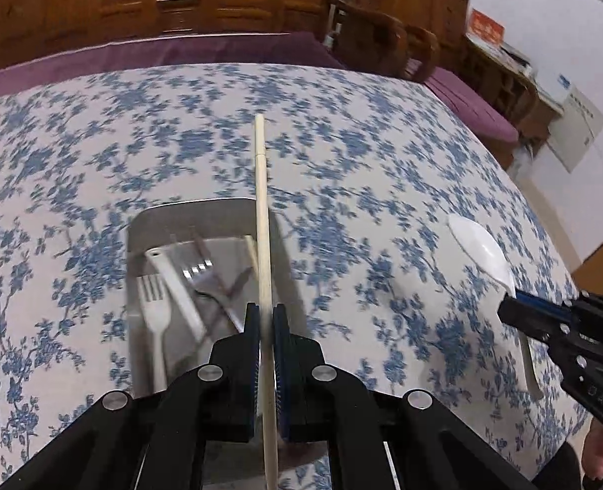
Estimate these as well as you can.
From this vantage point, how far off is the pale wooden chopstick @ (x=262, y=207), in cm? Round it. Estimated at 14cm.
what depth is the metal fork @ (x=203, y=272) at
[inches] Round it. 10in or so.
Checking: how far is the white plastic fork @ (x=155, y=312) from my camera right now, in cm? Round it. 22cm.
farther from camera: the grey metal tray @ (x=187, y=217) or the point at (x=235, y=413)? The grey metal tray @ (x=187, y=217) is further away.
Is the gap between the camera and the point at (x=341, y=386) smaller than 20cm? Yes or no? Yes
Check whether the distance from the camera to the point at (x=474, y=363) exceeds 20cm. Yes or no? Yes
